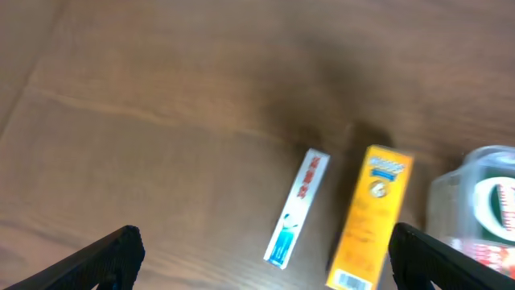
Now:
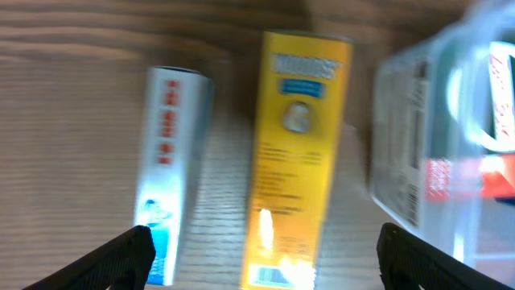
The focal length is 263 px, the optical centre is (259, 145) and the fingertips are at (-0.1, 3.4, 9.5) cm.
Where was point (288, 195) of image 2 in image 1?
[367, 230]
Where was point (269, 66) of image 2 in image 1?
[367, 161]
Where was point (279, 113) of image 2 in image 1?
[368, 185]
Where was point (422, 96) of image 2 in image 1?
[453, 195]
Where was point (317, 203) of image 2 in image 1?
[383, 239]
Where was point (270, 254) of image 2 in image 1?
[349, 266]
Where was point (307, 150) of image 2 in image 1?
[381, 207]
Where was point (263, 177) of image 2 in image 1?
[354, 217]
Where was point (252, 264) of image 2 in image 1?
[337, 270]
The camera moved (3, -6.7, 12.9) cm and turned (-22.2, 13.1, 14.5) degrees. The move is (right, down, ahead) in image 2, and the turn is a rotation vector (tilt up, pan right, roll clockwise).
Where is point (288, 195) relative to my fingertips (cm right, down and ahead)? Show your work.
In image 1: (367, 230)
Lens distortion: small
Corrected for the turn = (367, 230) rotated by (22.2, -13.1, -14.5) degrees = (303, 104)
Parallax in y = 104 - 195 = -91 px
Pixels from centre = 104 - 145 = -41 px
Depth = (focal length × move down - pixels from centre × move ahead) / parallax = (263 × (-6.7) - (-41) × 12.9) / (-91) = (-1762.1 - (-528.9)) / (-91) = -1233.2 / (-91) = 13.6 cm
Right of the camera = (x - centre x) × depth / focal length = (288 - 259) × 13.6 / 263 = 1.5 cm
Down from the camera = (y - centre y) × depth / focal length = (195 - 145) × 13.6 / 263 = 2.6 cm
From the fingertips = (right, down, depth) - fingertips = (1.5, 2.6, 13.6) - (-0.1, 3.4, 9.5) = (1.6, -0.8, 4.1) cm
If I closed now, would that point be between the fingertips? no
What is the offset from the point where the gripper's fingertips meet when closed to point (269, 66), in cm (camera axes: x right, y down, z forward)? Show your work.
In image 1: (367, 161)
Lens distortion: small
Corrected for the turn = (367, 161) rotated by (22.2, -13.1, -14.5) degrees = (294, 38)
Parallax in y = 38 - 66 = -28 px
Pixels from centre = 38 - 145 = -107 px
Depth = (focal length × move down - pixels from centre × move ahead) / parallax = (263 × (-6.7) - (-107) × 12.9) / (-28) = (-1762.1 - (-1380.3)) / (-28) = -381.8 / (-28) = 13.6 cm
Right of the camera = (x - centre x) × depth / focal length = (269 - 259) × 13.6 / 263 = 0.5 cm
Down from the camera = (y - centre y) × depth / focal length = (66 - 145) × 13.6 / 263 = -4.1 cm
From the fingertips = (right, down, depth) - fingertips = (0.5, -4.1, 13.6) - (-0.1, 3.4, 9.5) = (0.6, -7.5, 4.1) cm
If I closed now, would that point be between the fingertips? no
